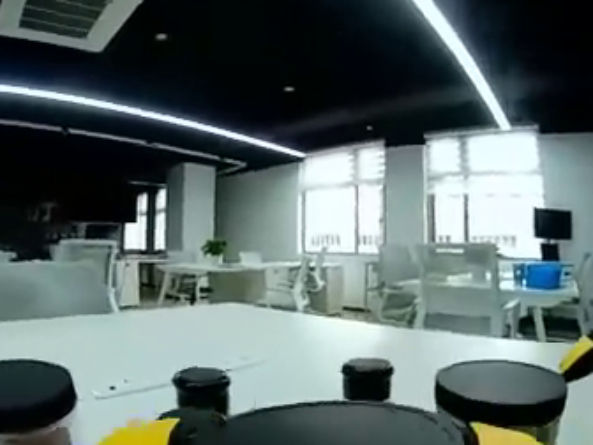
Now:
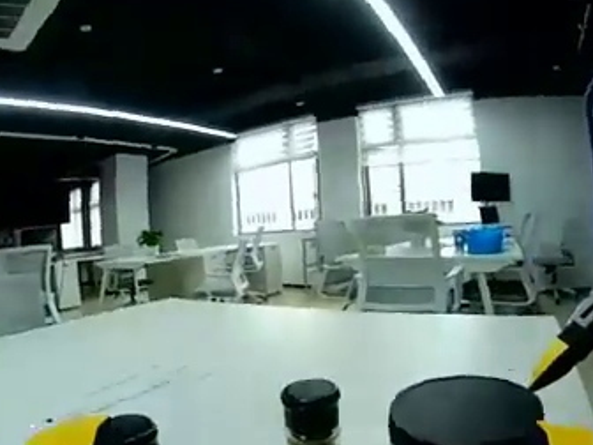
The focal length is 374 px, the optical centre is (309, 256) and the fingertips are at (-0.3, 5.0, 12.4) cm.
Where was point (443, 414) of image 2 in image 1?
[486, 383]
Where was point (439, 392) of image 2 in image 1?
[477, 368]
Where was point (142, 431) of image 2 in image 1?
[215, 380]
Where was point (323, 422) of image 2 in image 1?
[377, 391]
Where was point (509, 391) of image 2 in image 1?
[542, 374]
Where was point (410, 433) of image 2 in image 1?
[455, 392]
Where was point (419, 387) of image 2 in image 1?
[464, 364]
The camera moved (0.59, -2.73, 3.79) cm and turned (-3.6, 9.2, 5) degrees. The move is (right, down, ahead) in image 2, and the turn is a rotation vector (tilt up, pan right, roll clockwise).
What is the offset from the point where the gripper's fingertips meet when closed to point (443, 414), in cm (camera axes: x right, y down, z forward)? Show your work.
Same point in image 1: (486, 383)
Lens distortion: significant, but it mostly cancels in the depth
Corrected for the turn = (486, 383) rotated by (3.6, -9.2, -5) degrees = (423, 338)
Shift in y = 338 - 414 = -76 px
Pixels from centre = 338 - 256 = 82 px
Depth = (focal length * move down - pixels from centre * move ahead) / shift = (374 * (-2.73) - 82 * 3.79) / (-76) = (-1021.02 - 310.78) / (-76) = -1331.8 / (-76) = 17.5 cm
Right of the camera ~ 7.0 cm
Down from the camera ~ 8.3 cm
Offset = (right, down, depth) - fingertips = (7.0, 8.3, 17.5) - (-0.3, 5.0, 12.4) = (7.3, 3.3, 5.1) cm
Is that point where the fingertips would close? no
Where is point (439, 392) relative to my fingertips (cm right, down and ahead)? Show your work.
Same point in image 1: (477, 368)
Lens distortion: significant, but it mostly cancels in the depth
Corrected for the turn = (477, 368) rotated by (3.6, -9.2, -5) degrees = (415, 326)
Shift in y = 326 - 392 = -66 px
Pixels from centre = 326 - 256 = 70 px
Depth = (focal length * move down - pixels from centre * move ahead) / shift = (374 * (-2.73) - 70 * 3.79) / (-66) = (-1021.02 - 265.3) / (-66) = -1286.32 / (-66) = 19.5 cm
Right of the camera ~ 7.4 cm
Down from the camera ~ 7.7 cm
Offset = (right, down, depth) - fingertips = (7.4, 7.7, 19.5) - (-0.3, 5.0, 12.4) = (7.7, 2.7, 7.1) cm
Is that point where the fingertips would close? no
